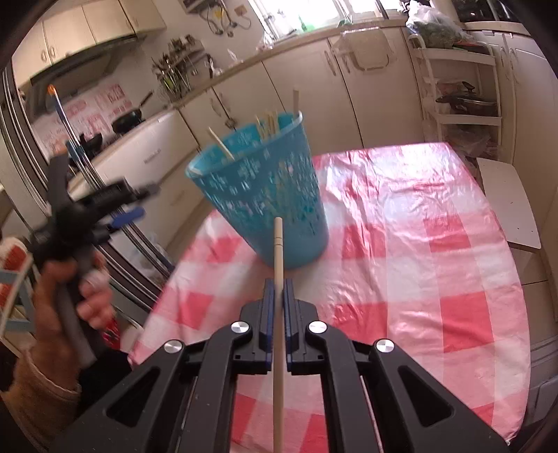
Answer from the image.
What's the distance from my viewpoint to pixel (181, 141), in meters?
1.254 m

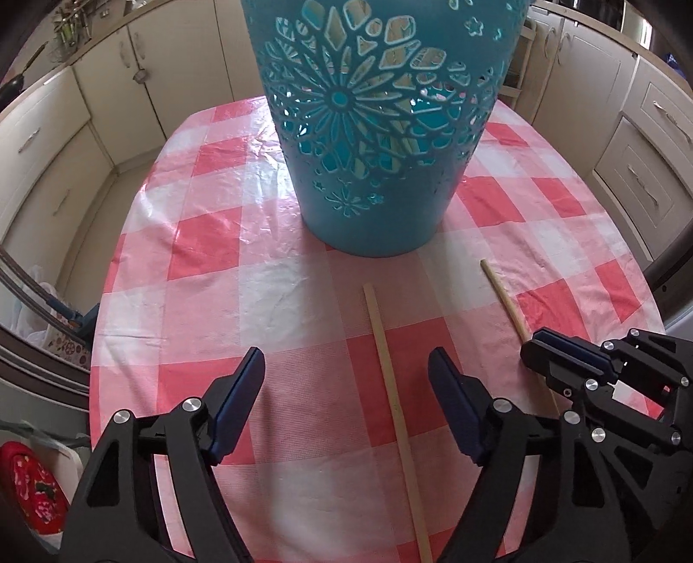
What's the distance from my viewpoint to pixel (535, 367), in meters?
0.111 m

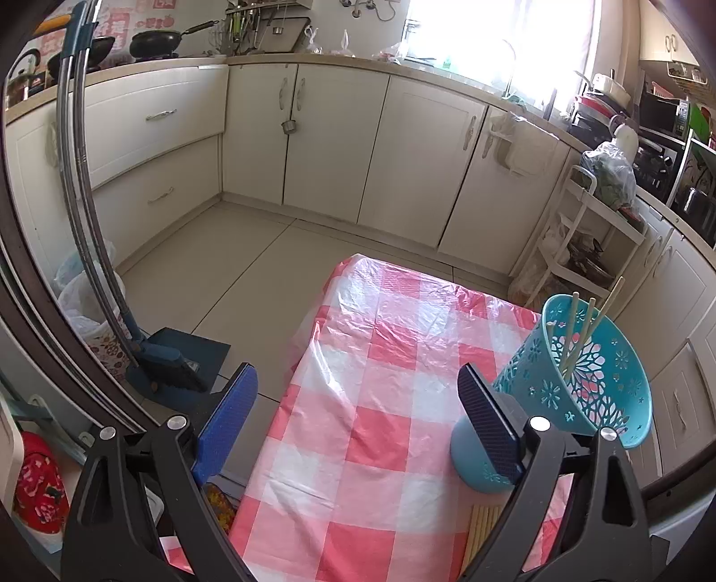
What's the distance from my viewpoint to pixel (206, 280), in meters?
0.882 m

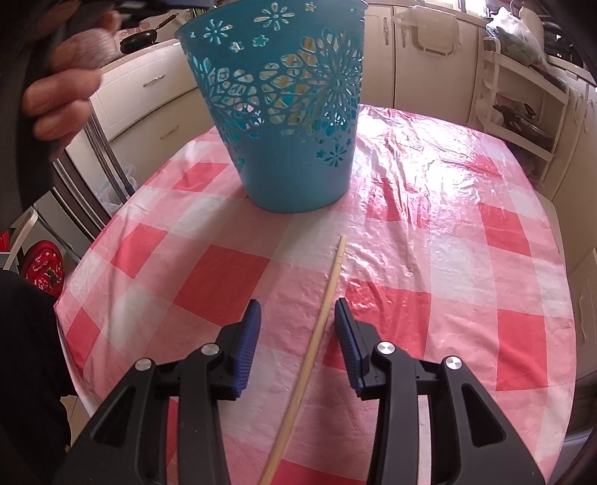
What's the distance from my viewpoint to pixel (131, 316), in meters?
0.135 m

